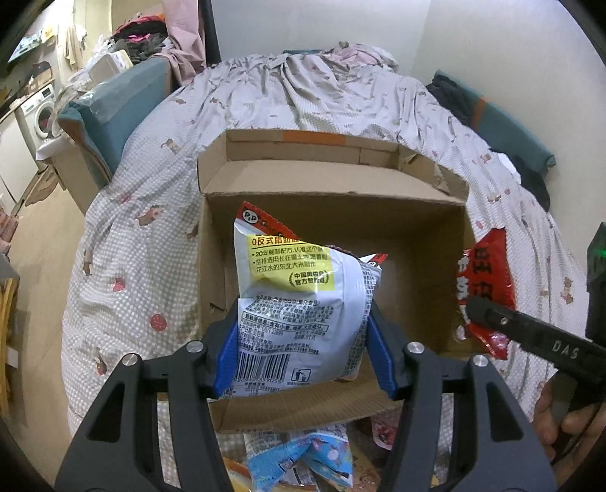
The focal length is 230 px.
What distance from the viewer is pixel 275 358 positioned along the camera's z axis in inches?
3.65

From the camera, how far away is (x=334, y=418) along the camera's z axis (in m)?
0.138

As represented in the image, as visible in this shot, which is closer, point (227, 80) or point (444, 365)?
point (444, 365)

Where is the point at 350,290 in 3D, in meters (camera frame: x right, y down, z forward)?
(0.020, 0.021, 0.099)

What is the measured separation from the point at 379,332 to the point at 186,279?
0.817ft

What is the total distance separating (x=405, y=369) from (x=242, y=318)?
0.067 m

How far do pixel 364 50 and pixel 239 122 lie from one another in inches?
46.10

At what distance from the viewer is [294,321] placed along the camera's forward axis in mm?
92

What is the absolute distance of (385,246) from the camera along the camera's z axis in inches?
11.95

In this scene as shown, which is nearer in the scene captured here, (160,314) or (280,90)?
(160,314)

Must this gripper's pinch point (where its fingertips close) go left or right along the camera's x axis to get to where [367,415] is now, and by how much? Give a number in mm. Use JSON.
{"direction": "right", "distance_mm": 47}

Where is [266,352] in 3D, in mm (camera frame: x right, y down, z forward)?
(-16, 47, 91)

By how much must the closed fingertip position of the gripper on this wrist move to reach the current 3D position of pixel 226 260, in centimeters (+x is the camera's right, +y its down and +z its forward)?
(-9.0, -1.5, 12.6)

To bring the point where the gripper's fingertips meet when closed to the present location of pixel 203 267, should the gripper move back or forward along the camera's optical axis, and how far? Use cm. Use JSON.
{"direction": "forward", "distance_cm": 2.8}

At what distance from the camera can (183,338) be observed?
0.225 metres

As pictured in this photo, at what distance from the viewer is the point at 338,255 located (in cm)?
10.5

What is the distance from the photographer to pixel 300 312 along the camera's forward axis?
0.092m

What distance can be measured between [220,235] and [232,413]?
0.173 meters

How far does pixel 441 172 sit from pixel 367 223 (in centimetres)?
14.1

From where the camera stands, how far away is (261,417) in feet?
0.467

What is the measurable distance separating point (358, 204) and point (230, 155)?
21.5 centimetres

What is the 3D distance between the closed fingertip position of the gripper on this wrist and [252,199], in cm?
9.9

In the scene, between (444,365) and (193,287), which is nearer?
(444,365)

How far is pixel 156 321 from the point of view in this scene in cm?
22.9

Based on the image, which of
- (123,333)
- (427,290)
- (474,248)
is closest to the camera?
(474,248)

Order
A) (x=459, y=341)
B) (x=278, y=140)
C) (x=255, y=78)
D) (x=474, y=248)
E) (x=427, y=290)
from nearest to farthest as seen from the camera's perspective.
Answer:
1. (x=474, y=248)
2. (x=459, y=341)
3. (x=427, y=290)
4. (x=278, y=140)
5. (x=255, y=78)

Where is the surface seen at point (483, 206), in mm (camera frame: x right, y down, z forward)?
(414, -85, 419)
